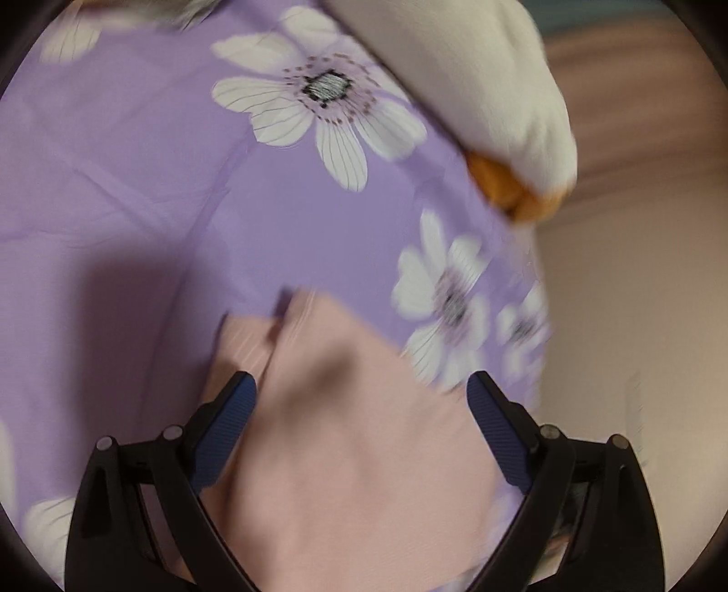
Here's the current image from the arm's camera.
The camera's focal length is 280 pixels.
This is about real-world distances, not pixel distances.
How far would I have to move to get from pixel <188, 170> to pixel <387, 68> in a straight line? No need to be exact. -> around 0.25 metres
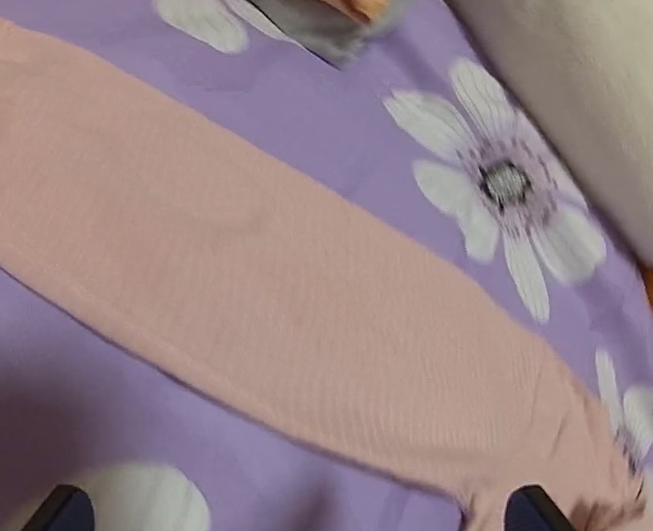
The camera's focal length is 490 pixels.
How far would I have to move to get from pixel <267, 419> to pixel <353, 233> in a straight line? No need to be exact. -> around 0.12 metres
